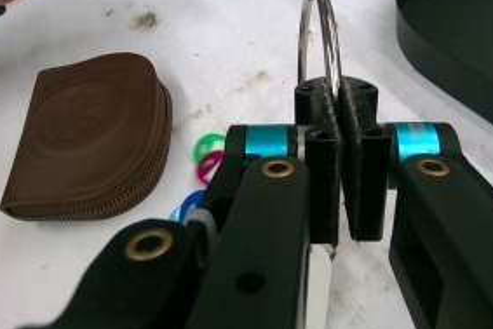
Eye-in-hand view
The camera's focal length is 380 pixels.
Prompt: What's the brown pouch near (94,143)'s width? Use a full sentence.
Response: The brown pouch near (94,143) measures 0.087 meters across.

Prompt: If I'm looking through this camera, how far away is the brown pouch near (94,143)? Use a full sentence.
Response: The camera is separated from the brown pouch near (94,143) by 0.211 meters.

